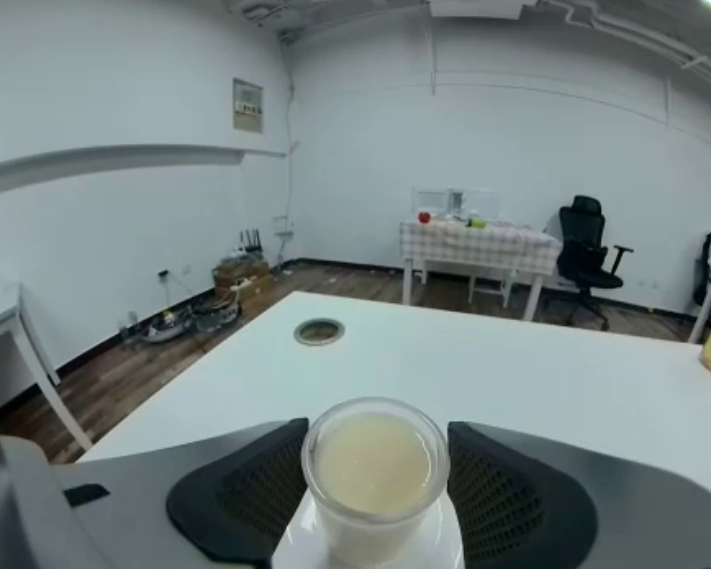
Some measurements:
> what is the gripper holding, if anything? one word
cup
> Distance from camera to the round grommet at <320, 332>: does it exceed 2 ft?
nope
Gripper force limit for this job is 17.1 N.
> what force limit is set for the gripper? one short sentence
The gripper force limit is 17.1 N.
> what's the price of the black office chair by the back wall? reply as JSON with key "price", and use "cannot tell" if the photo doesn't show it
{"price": "cannot tell"}
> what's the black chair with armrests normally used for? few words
sitting at a desk
